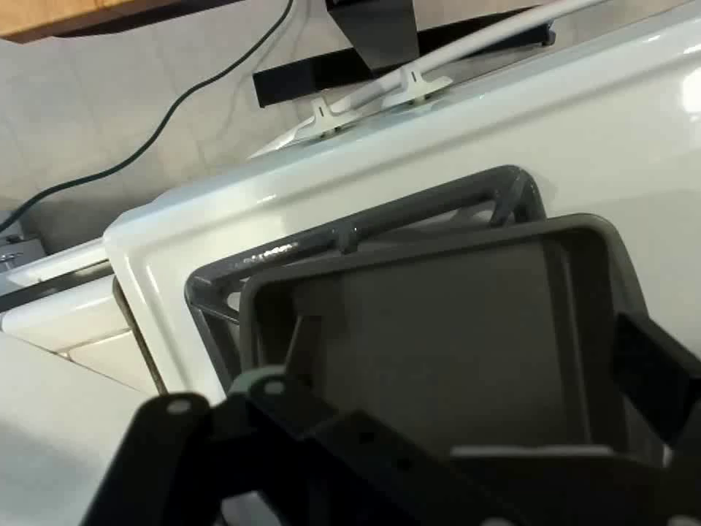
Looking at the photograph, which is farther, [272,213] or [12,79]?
[12,79]

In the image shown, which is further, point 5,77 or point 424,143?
point 5,77

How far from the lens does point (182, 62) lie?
1212 mm

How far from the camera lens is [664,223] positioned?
1.202 ft

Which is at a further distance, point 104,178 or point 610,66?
point 104,178

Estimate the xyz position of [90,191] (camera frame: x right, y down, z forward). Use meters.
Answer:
(-0.627, -0.174, 1.323)

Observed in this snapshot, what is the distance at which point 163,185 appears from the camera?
1.288 m

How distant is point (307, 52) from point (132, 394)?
0.926 metres

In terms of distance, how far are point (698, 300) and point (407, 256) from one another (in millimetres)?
224

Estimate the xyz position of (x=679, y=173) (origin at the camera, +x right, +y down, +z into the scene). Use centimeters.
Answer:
(22.5, -6.1, 35.7)

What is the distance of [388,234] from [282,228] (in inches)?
3.05

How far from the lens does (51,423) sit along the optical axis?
1.390 ft

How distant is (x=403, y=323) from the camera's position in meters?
0.374

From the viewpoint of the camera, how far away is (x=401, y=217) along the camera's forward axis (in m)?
0.368

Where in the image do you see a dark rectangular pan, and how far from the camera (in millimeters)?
(433, 329), 373 millimeters

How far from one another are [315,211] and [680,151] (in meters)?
0.253

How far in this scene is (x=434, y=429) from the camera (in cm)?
38.9

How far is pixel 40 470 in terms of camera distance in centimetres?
41.7

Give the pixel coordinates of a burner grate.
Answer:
[291,253]
